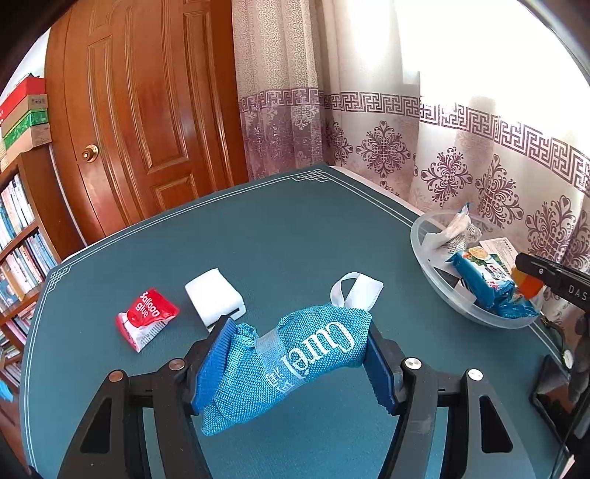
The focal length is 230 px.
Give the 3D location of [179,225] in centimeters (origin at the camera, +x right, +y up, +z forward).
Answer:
(-21.6, 6.2, 37.6)

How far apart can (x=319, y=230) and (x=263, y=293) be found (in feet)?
0.448

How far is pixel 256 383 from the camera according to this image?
0.290 feet

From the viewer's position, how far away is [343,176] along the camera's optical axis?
49.1 cm

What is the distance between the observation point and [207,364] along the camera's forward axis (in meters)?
0.078

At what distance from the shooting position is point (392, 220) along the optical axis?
0.351m

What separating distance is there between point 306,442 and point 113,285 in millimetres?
341

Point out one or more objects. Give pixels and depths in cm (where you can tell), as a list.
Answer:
- red glue packet (147, 319): 19.7 cm
- blue mesh pouch (290, 365)
- white box (214, 298): 21.3 cm

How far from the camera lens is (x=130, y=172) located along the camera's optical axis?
0.677 m

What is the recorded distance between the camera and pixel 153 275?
283 mm

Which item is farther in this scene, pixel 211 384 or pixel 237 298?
pixel 237 298

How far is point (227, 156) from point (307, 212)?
684 mm

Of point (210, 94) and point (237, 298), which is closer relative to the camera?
point (237, 298)

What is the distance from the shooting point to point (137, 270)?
0.291 m

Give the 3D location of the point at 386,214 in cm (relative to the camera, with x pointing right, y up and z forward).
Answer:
(15.4, 7.7, 36.4)

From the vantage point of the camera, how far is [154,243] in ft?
1.122

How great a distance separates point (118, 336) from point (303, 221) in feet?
1.037

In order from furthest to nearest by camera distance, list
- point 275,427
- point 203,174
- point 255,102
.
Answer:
point 203,174, point 255,102, point 275,427
